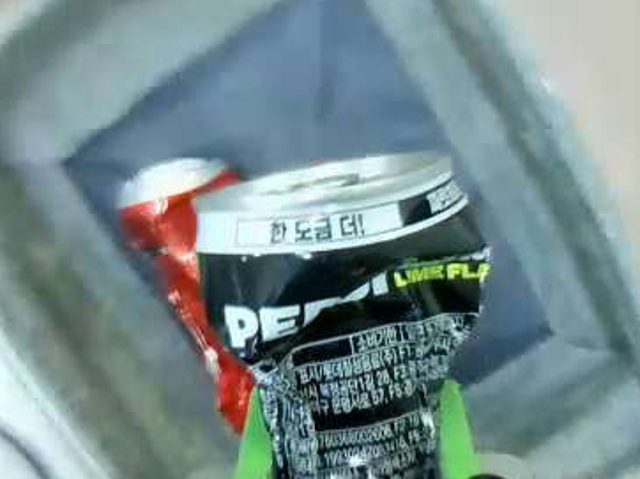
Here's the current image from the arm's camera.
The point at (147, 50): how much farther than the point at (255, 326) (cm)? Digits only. 16.9
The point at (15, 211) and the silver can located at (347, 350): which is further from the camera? point at (15, 211)
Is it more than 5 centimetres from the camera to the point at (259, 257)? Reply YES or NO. YES
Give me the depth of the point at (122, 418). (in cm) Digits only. 27.0
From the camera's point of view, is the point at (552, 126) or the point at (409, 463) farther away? point at (552, 126)
